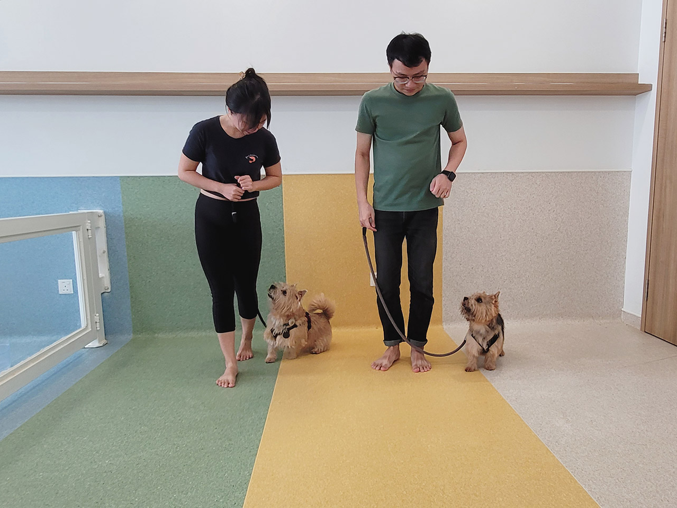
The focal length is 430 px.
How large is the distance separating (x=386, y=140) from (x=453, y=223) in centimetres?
91

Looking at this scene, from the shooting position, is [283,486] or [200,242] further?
[200,242]

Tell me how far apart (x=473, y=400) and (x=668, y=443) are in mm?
618

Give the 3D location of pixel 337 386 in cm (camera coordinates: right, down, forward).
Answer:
(0, 57, 187)

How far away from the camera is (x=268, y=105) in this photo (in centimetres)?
160

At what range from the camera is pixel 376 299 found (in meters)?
2.63

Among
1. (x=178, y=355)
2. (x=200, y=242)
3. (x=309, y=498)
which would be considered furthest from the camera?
(x=178, y=355)

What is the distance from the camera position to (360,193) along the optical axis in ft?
6.39

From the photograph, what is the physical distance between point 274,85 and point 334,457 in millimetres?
1870

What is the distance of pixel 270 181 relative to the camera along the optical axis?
6.10 ft

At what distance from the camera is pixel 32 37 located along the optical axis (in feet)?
7.72

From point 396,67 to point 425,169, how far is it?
0.44 m

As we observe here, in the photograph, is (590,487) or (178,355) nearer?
(590,487)

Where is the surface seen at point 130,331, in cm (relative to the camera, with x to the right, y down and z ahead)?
(-125, 47, 260)

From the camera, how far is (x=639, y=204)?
8.46 feet

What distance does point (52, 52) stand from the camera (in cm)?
237

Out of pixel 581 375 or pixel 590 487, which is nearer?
pixel 590 487

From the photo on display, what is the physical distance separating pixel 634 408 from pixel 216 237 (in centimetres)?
175

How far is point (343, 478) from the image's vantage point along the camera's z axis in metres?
1.25

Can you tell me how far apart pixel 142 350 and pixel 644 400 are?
235 cm

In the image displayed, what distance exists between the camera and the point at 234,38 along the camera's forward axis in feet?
7.91

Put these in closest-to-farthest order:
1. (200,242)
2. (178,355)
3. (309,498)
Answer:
(309,498) → (200,242) → (178,355)

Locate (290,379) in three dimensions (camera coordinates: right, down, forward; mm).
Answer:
(-217, 564, 1953)
